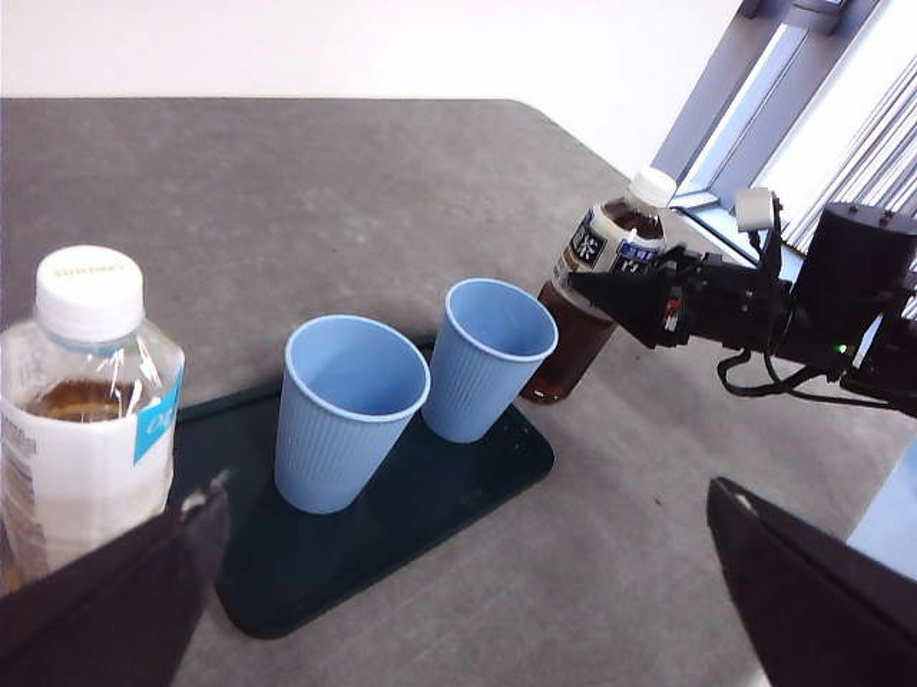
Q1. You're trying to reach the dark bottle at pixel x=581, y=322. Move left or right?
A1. Going by the photo, right.

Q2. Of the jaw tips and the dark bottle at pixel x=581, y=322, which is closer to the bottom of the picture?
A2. The jaw tips are nearer the bottom of the picture than the dark bottle at pixel x=581, y=322.

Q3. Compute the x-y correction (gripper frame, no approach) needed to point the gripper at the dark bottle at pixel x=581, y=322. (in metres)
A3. Aligning the claw with the dark bottle at pixel x=581, y=322 in the gripper's own frame takes 0.087 m right and 0.092 m down.

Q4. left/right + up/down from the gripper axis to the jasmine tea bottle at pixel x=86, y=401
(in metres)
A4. The gripper should go 0.130 m left and 0.024 m down.

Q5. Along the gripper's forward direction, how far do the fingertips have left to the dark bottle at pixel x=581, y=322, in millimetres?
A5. About 380 mm.

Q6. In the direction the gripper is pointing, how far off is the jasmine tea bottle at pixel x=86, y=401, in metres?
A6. Close to 0.095 m.

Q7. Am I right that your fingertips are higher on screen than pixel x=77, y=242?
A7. No.

